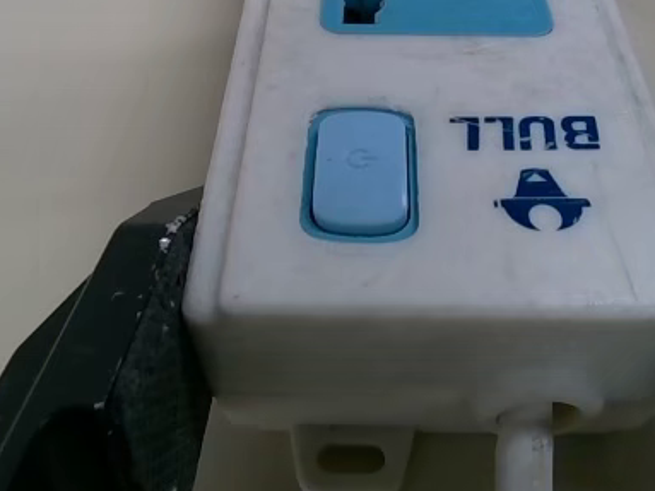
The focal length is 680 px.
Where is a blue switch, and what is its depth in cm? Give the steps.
Location: (361, 177)
Endpoints: (313, 175), (409, 175)
Span in the image = 409 - 313 = 96 px
True span ≈ 1.1 cm
Depth = focal length * true span / span in the image = 680 * 1.1 / 96 = 7.8 cm
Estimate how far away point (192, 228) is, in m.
0.076
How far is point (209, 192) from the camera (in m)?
0.075
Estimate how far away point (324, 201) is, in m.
0.073
